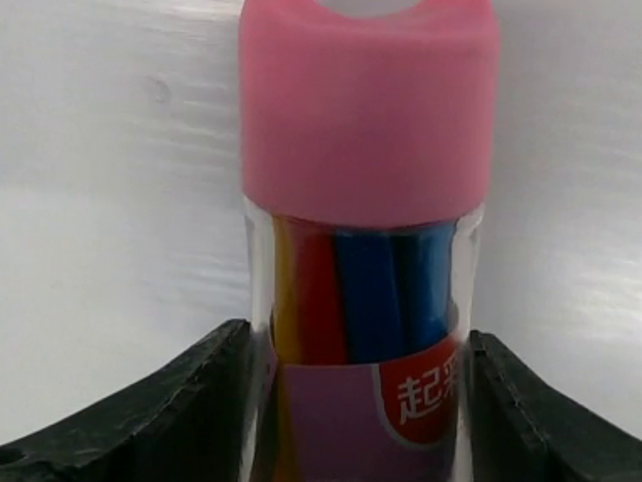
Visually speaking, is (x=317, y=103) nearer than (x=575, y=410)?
No

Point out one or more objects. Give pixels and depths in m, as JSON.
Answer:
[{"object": "pink bottle", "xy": [366, 95], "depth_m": 0.119}]

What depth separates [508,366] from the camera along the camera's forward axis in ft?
0.367

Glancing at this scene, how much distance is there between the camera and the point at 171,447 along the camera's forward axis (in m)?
0.096

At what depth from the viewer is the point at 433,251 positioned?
0.398 feet

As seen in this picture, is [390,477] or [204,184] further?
[204,184]

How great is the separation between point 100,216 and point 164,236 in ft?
0.057

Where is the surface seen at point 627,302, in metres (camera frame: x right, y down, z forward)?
(0.093, 0.019, 0.191)

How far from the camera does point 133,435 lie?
0.085m

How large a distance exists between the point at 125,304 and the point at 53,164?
44mm

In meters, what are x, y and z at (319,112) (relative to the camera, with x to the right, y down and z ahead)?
(0.000, -0.023, 0.122)

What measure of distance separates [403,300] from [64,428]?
5.8 centimetres

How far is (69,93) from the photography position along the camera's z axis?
172 mm

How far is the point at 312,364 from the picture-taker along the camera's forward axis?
0.389 feet

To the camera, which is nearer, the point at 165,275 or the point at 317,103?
the point at 317,103

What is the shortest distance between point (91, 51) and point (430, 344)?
0.110m

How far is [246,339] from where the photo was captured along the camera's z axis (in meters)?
0.146

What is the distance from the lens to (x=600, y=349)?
0.651ft
